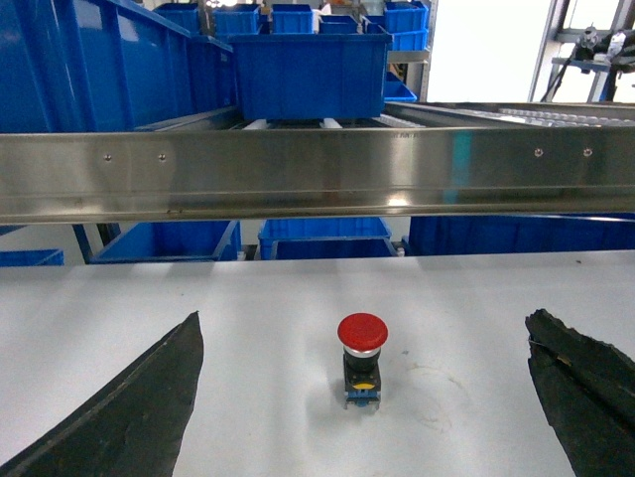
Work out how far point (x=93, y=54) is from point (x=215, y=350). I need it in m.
Roughly 0.358 m.
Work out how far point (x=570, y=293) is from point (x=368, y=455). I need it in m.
Roughly 0.326 m.
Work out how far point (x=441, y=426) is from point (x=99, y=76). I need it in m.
Roughly 0.511 m.
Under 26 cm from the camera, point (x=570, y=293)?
no
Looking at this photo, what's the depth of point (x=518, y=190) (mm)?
About 460 mm from the camera.
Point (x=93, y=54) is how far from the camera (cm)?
Depth: 45.2 cm.
